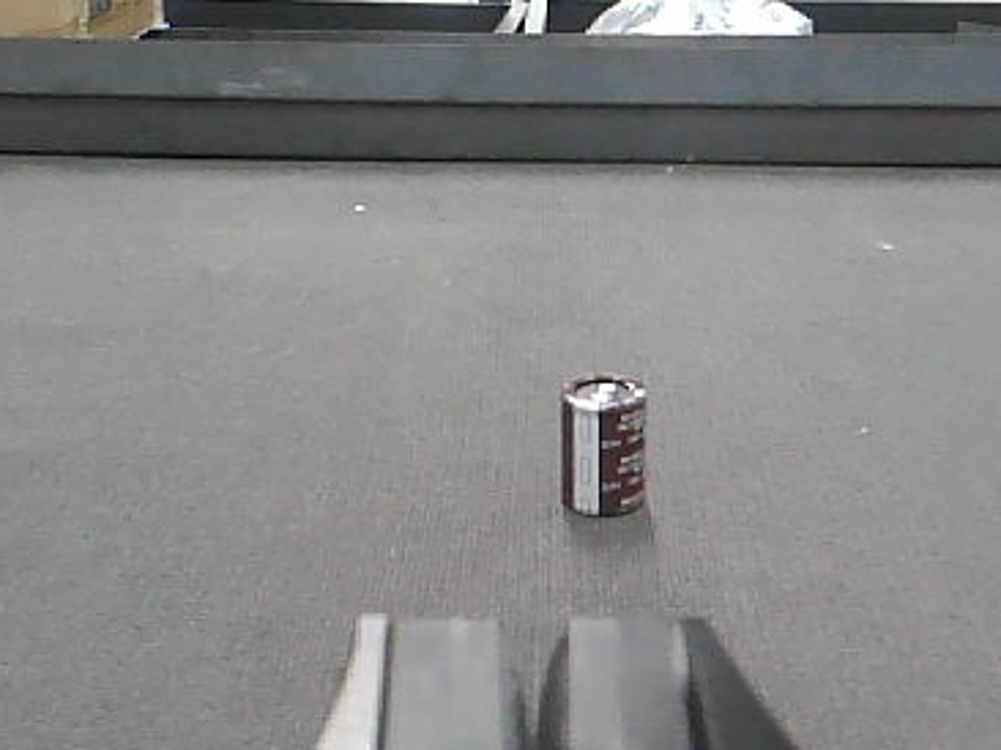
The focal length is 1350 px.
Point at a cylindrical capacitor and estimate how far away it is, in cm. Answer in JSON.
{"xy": [603, 406], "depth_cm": 45.2}
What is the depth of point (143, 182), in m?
0.856
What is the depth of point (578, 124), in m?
0.894
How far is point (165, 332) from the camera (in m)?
0.625
